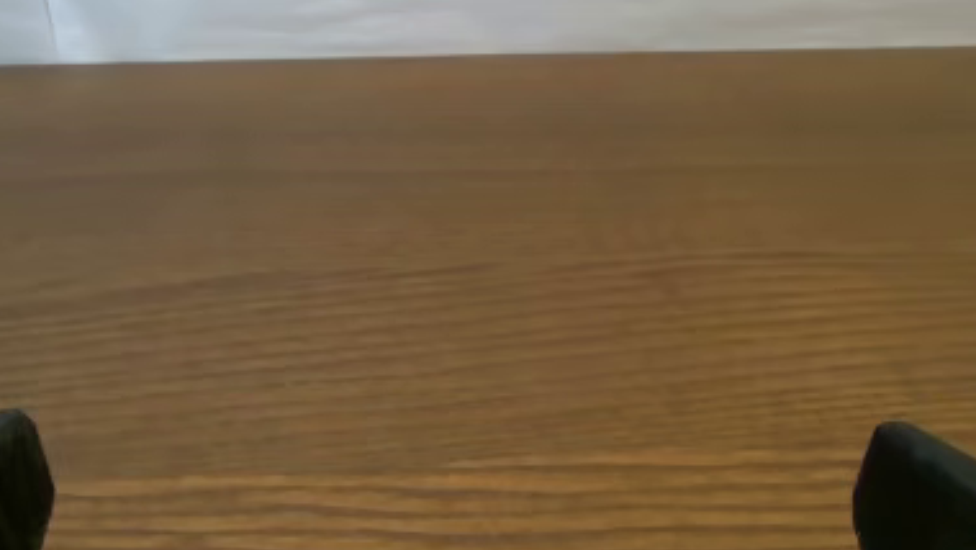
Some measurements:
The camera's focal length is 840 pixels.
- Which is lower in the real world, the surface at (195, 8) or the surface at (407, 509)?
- The surface at (407, 509).
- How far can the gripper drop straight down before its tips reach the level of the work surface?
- 17.0 centimetres.
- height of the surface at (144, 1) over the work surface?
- 4.6 centimetres.
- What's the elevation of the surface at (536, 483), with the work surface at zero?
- 0.0 centimetres.
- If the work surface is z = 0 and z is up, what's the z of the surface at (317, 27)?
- 2.3 centimetres.
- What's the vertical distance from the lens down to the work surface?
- 24.9 centimetres.
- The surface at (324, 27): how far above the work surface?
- 2.3 centimetres.
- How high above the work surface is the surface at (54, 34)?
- 2.3 centimetres.
